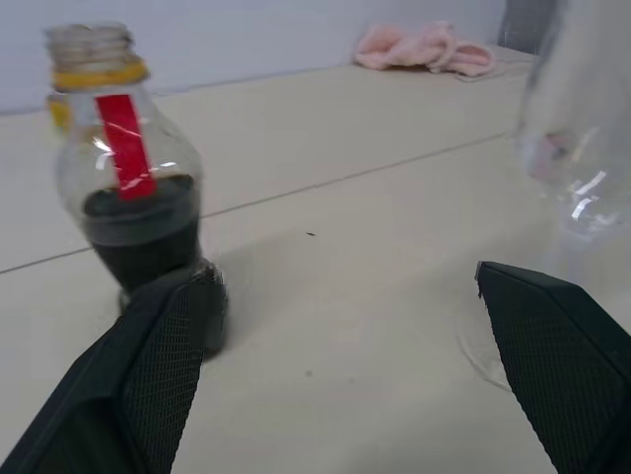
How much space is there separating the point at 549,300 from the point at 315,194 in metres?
0.29

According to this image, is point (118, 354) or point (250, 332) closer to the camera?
point (118, 354)

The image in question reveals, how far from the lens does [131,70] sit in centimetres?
15.0

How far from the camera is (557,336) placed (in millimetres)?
71

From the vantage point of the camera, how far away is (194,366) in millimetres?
87

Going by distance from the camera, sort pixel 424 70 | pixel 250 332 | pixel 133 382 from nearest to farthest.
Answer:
pixel 133 382, pixel 250 332, pixel 424 70

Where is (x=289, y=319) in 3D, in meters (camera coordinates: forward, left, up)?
(0.234, 0.015, -0.047)

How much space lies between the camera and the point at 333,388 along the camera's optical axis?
19.9cm

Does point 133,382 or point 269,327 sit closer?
point 133,382

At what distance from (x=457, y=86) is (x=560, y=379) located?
2.142ft

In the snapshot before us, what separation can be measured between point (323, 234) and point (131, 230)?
0.17 meters

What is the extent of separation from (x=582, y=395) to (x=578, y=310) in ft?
0.05

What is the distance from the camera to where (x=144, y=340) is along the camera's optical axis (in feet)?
0.21

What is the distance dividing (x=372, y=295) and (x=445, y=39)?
0.60m

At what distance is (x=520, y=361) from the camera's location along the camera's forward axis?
0.274 feet

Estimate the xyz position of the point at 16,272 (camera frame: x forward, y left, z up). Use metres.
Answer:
(0.264, 0.205, -0.022)

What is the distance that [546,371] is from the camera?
0.07 m

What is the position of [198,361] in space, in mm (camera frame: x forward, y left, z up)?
(90, 27, -28)

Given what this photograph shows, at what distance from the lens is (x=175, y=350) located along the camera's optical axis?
0.249ft

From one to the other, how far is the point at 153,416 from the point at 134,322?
16 millimetres

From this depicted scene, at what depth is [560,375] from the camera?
7.0cm

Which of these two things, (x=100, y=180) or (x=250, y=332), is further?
(x=250, y=332)

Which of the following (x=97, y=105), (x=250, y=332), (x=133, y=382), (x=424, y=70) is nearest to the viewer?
(x=133, y=382)
